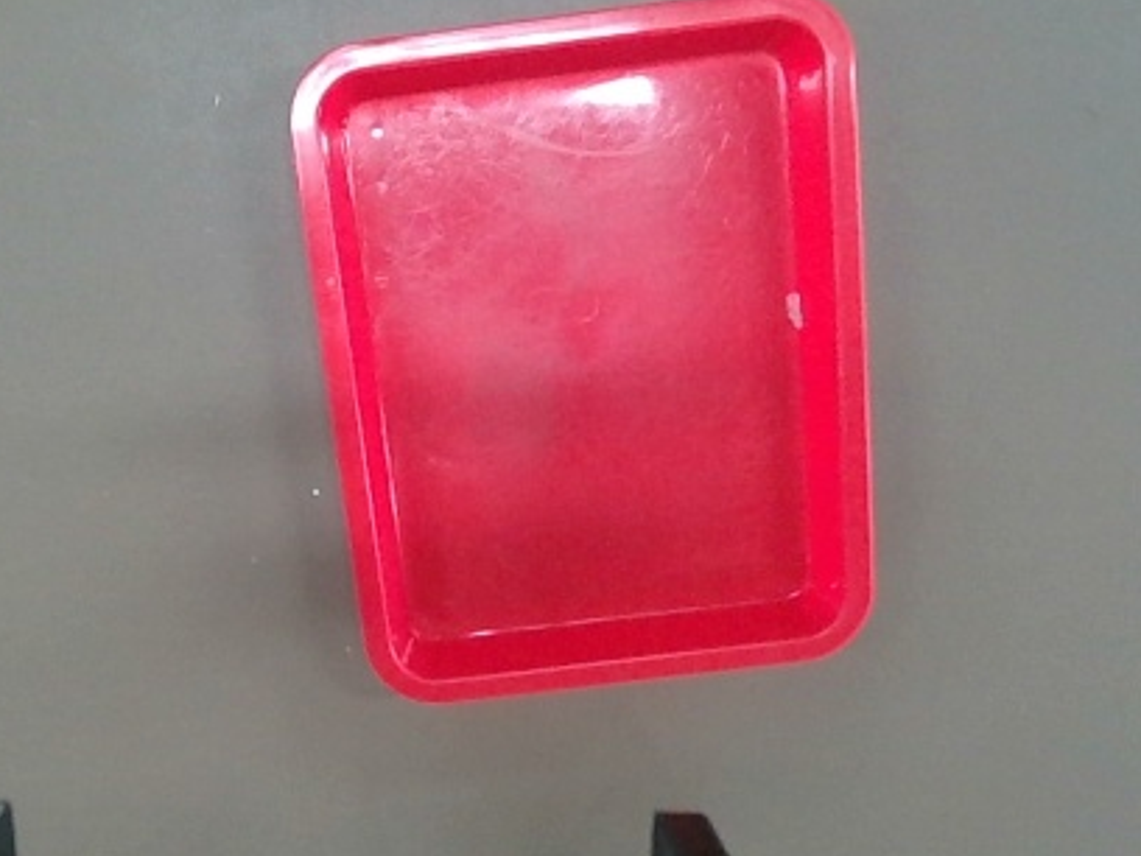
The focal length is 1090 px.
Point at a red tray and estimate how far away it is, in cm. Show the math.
Location: (585, 225)
Opposite edges: (562, 16), (648, 674)
Span in pixels = √((648 − 562)² + (674 − 16)²) = 664 px
True span ≈ 32.8 cm
Depth = focal length × true span ÷ span in pixels = 1090 × 32.8 ÷ 664 = 53.8 cm
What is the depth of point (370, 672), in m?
0.60
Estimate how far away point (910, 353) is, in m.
0.56
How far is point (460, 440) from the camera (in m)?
0.57
